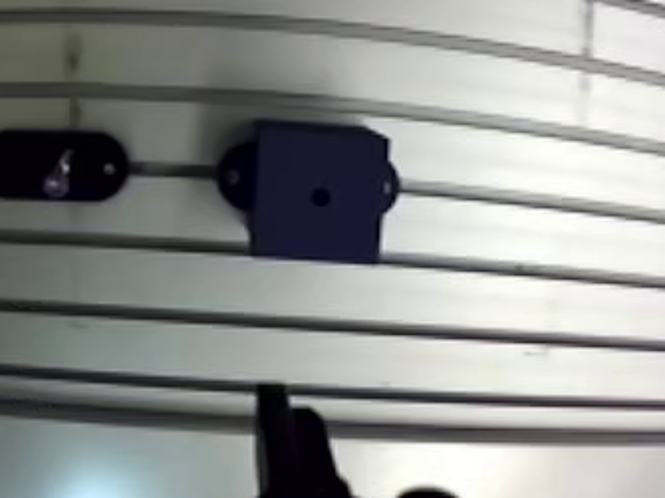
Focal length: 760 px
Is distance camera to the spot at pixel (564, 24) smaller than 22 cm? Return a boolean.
False
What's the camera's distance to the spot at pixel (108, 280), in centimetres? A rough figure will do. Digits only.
50
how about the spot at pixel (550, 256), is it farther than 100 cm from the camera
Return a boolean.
False
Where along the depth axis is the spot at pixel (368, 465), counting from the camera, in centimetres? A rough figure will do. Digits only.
54
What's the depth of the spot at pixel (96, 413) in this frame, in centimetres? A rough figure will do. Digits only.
52
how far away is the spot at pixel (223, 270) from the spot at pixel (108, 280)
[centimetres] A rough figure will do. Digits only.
8
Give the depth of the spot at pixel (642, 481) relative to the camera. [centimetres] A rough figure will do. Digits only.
58
